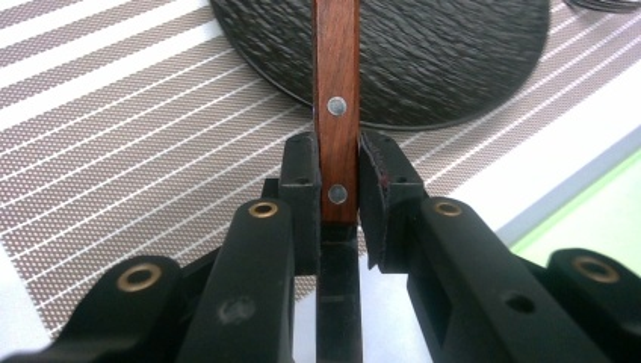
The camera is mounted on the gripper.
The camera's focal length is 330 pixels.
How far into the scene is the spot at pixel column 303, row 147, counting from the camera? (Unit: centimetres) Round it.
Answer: Depth: 10 cm.
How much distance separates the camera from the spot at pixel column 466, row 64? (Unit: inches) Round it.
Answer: It's roughly 8 in from the lens.
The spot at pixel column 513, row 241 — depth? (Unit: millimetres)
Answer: The camera is 181 mm from the spot at pixel column 513, row 241.
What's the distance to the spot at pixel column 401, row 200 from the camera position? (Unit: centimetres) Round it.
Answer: 8 cm or so.
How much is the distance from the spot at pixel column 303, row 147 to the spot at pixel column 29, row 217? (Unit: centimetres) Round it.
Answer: The distance is about 15 cm.
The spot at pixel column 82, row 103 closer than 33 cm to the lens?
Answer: Yep.
